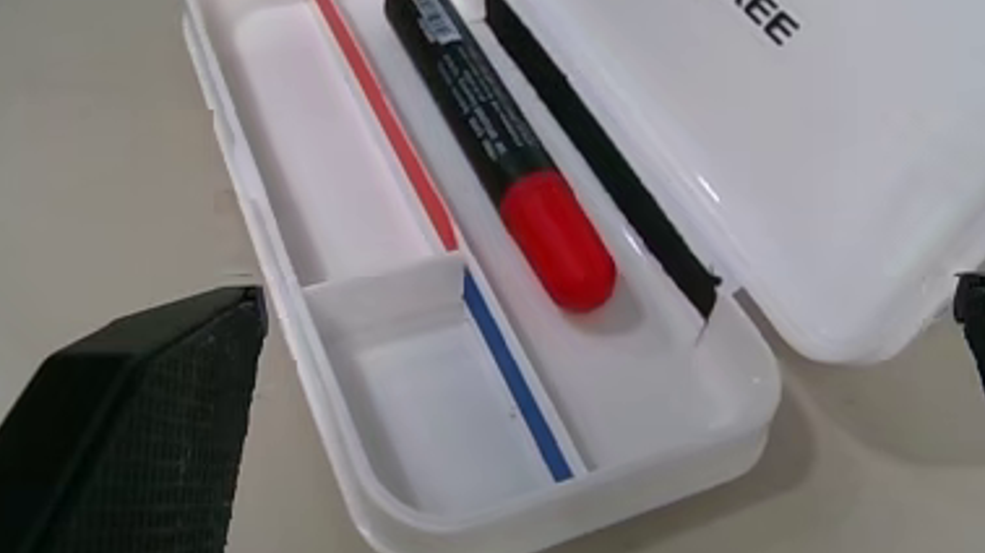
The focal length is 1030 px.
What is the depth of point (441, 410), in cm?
20.3
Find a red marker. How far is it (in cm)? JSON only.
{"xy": [543, 220], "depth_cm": 22.7}
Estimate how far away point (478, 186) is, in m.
0.249
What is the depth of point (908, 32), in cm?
20.6
